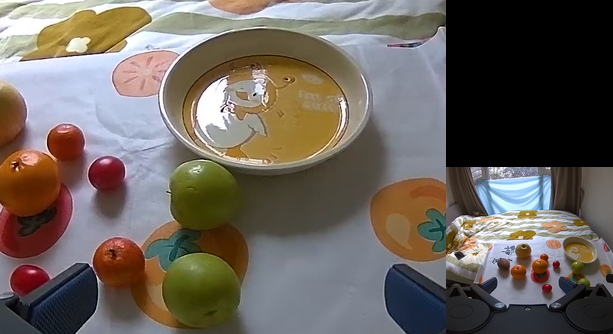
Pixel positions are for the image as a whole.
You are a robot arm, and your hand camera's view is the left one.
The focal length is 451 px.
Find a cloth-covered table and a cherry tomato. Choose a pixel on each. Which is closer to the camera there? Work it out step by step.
Cloth-covered table: at (322, 273), depth ≈ 33.6 cm
Cherry tomato: at (105, 172), depth ≈ 37.9 cm
Depths: 33.6 < 37.9
Closer to the camera: cloth-covered table
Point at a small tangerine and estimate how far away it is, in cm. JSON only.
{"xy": [119, 262], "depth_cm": 31.7}
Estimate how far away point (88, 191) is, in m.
0.39
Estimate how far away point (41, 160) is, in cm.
36.4
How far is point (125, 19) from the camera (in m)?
0.88
